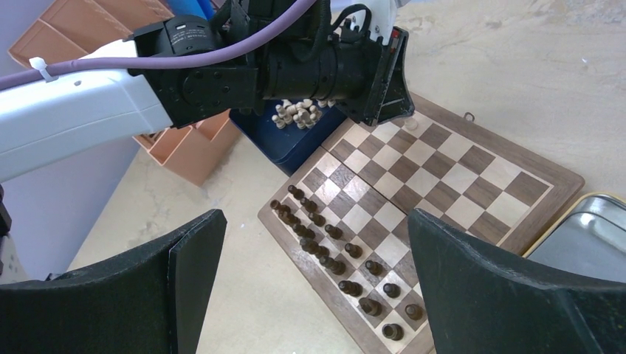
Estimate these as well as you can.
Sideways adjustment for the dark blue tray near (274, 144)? left by 3.0 in
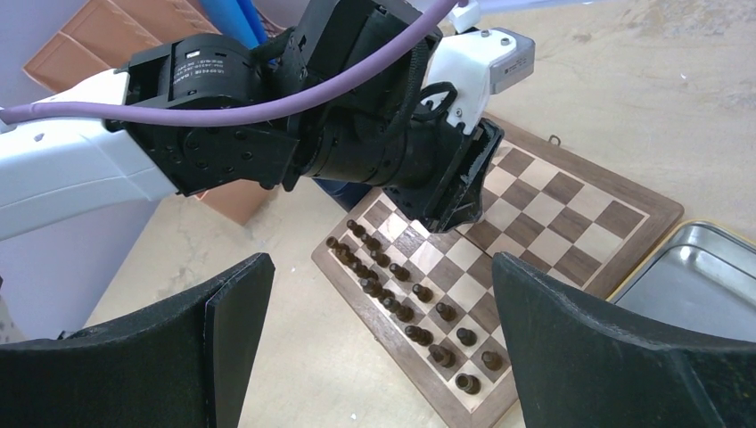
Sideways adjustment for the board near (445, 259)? right by 2.6 in
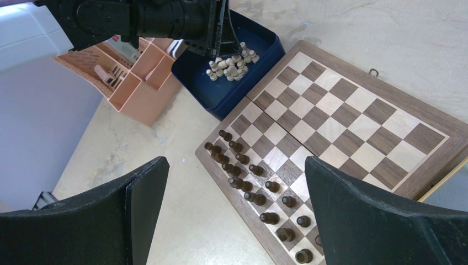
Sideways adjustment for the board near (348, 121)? right by 6.3 in
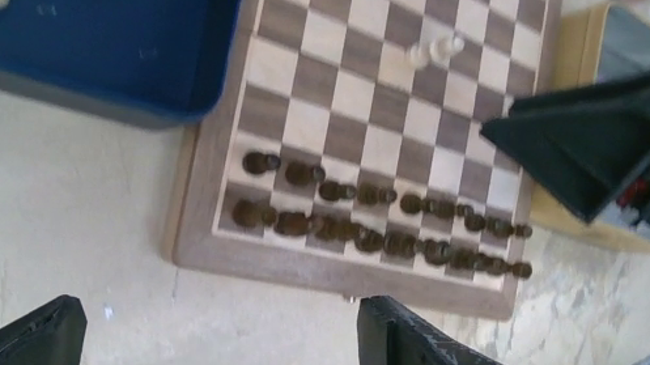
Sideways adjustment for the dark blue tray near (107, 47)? left by 3.1 in
